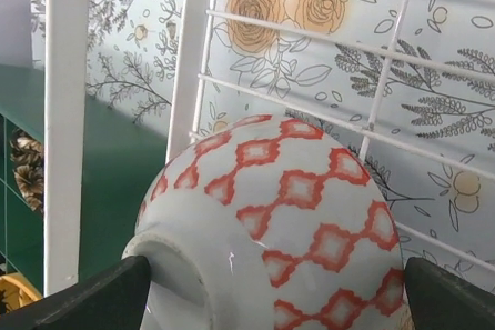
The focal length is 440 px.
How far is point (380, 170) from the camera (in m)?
0.20
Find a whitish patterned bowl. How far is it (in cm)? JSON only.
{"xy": [265, 233], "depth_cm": 12.6}
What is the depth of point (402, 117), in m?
0.19
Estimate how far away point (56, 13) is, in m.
0.14
